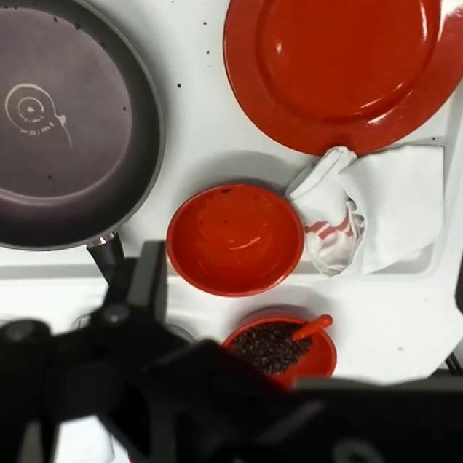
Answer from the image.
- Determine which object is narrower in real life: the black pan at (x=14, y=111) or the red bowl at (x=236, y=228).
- the red bowl
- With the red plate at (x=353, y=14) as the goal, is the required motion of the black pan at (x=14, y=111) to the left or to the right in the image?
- right
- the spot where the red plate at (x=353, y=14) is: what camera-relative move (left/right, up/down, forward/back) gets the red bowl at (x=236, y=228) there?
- 11.3 centimetres right, 22.8 centimetres up, 13.4 centimetres back
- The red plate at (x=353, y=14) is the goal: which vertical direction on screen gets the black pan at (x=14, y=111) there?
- up
